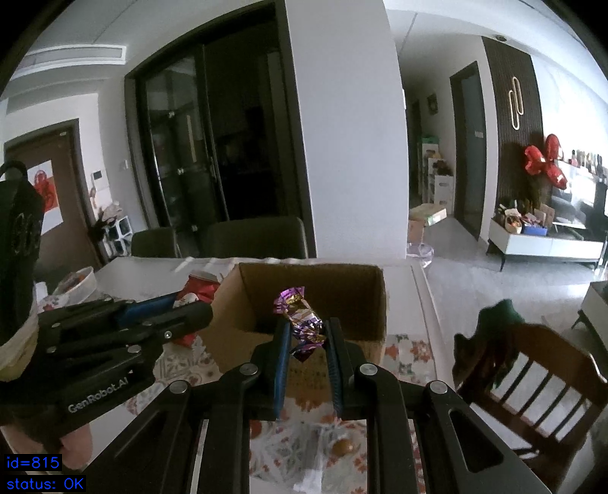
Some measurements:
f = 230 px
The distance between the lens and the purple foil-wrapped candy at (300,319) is one hundred twenty-two millimetres.
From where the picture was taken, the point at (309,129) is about one thousand one hundred eighty-six millimetres away.
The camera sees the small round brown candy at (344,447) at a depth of two hundred twenty-one millimetres.
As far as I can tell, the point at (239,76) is one thousand two hundred thirty-four millimetres from the camera.
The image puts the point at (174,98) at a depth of one thousand three hundred three millimetres.
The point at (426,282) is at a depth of five hundred twenty-five millimetres.
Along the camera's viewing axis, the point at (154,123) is one thousand four hundred twenty-one millimetres out.
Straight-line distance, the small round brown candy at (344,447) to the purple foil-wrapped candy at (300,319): two hundred twenty-seven millimetres.
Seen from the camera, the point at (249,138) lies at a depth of one thousand four hundred sixty-one millimetres.
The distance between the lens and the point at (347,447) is two hundred twenty millimetres.
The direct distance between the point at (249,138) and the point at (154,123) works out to nine hundred fifty-two millimetres.
